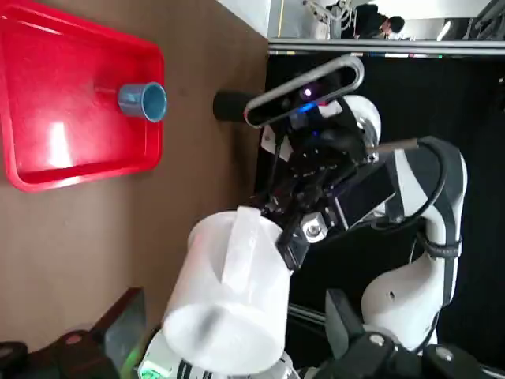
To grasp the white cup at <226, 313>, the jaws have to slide left.
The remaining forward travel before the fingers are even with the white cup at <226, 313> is 5 centimetres.
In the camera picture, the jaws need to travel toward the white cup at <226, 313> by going down.
